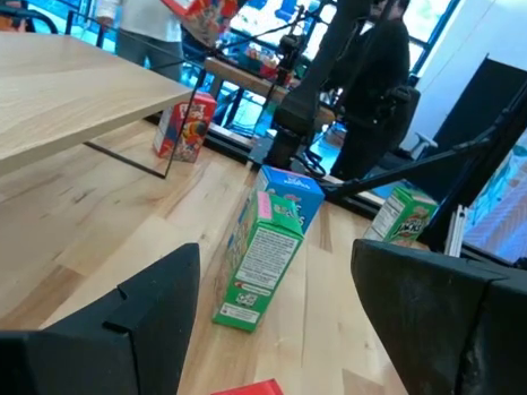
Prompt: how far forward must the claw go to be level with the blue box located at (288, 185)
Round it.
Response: 30 centimeters forward.

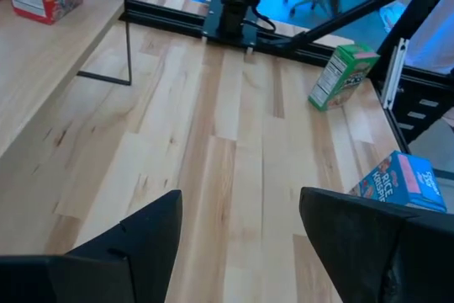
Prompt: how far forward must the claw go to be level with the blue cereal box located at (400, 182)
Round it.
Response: 18 centimeters forward.

